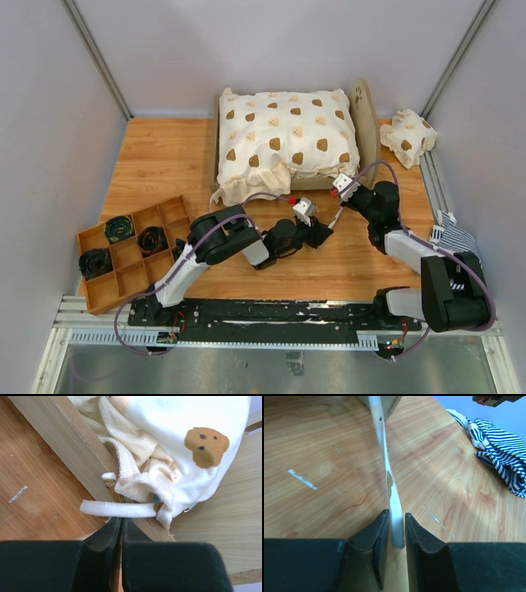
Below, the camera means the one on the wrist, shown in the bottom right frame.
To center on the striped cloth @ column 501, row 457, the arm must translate right.
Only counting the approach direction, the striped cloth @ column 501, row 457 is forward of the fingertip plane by 200 mm.
